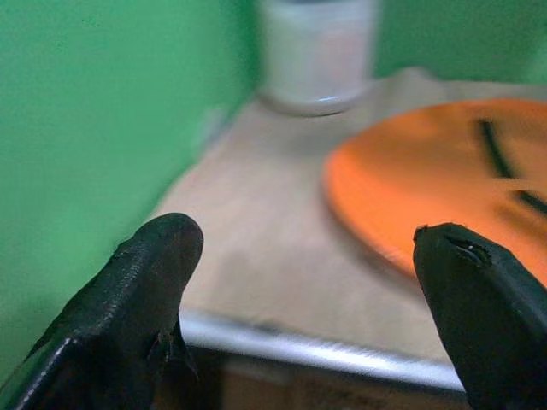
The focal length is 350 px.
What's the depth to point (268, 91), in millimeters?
347 mm
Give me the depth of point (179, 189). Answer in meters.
0.256 m
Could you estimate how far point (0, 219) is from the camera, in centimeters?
14.7 cm
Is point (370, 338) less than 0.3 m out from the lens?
yes
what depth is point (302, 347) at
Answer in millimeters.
176 mm
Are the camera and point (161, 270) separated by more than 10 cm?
no
